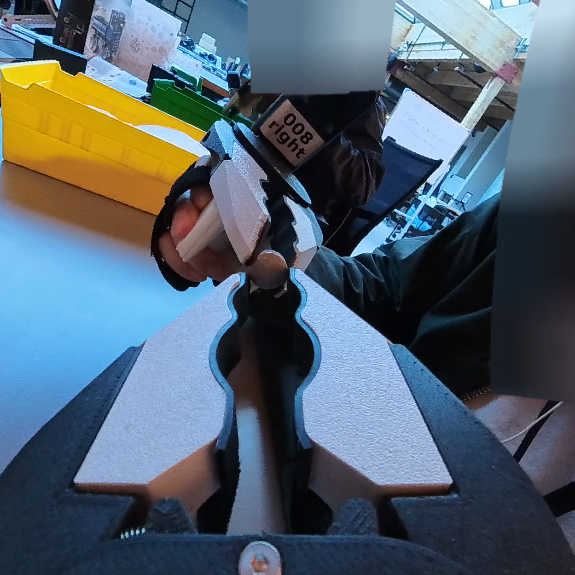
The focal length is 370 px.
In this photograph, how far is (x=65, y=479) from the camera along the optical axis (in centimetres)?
6.2

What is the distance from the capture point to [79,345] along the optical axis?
26.6cm

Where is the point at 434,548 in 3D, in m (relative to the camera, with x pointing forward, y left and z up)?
(0.054, -0.022, -0.039)

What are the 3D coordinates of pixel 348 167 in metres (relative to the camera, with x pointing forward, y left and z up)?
(1.037, -0.163, 0.325)

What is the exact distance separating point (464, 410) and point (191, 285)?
218mm

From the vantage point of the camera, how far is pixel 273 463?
0.259 meters

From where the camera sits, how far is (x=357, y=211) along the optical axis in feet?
4.297

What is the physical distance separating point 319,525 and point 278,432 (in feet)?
0.242

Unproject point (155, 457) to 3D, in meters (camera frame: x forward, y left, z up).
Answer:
(0.066, 0.025, -0.031)

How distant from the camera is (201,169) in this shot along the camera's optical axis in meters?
0.205

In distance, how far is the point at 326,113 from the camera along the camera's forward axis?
0.255 meters

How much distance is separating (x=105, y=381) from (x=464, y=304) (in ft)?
1.116

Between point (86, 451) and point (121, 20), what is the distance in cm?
152.6

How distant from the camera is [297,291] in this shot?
0.120 m

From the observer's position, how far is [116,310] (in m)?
0.319

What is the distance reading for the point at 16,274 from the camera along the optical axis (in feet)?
0.972
